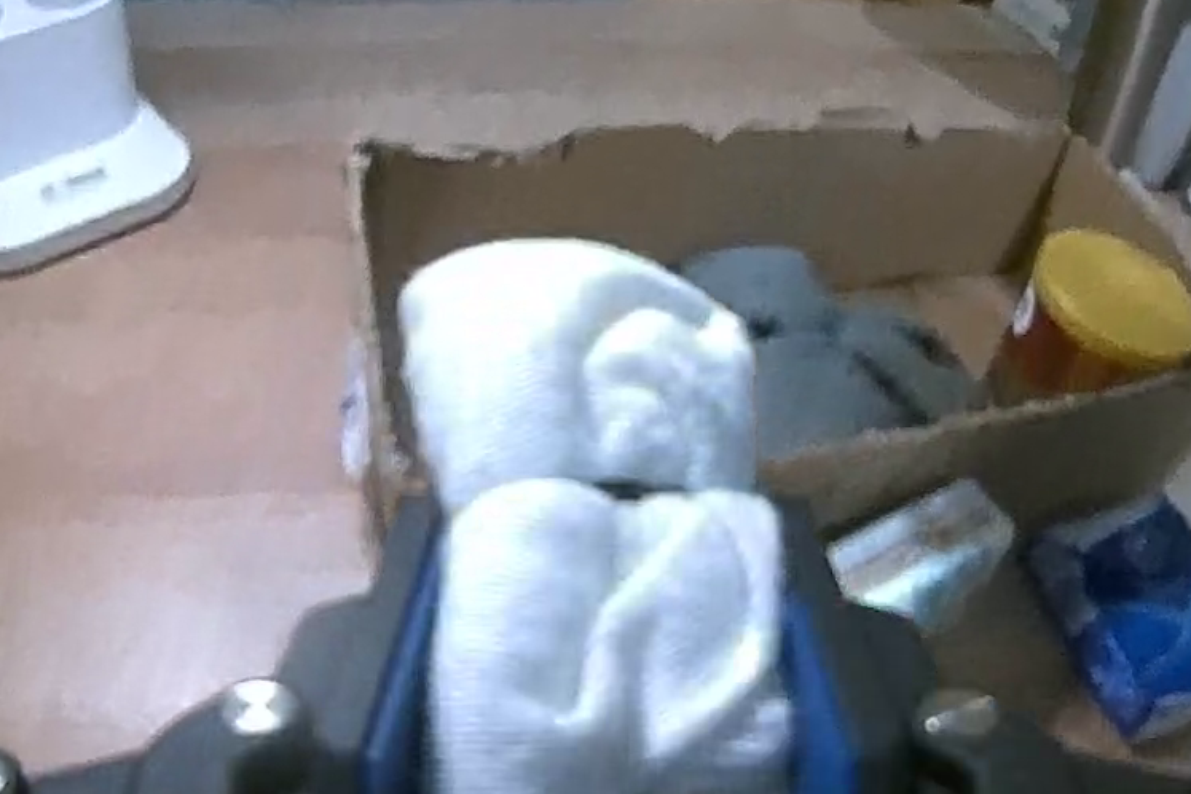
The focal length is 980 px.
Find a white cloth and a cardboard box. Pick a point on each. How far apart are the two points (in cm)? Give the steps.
White cloth: pixel (547, 357), depth ≈ 11.5 cm
Cardboard box: pixel (928, 222), depth ≈ 33.8 cm
Gap in the image plane ≈ 12.8 cm
Depth gap = 33.8 − 11.5 = 22.3 cm
Straight-line distance = √(gap in the image plane² + depth gap²) = √(12.8² + 22.3²) = 25.7 cm
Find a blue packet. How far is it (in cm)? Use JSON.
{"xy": [1159, 632], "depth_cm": 22.3}
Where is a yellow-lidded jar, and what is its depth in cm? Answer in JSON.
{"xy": [1105, 314], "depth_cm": 25.1}
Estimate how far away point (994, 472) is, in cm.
23.1
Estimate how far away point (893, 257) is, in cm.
34.4
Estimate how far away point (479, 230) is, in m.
0.29
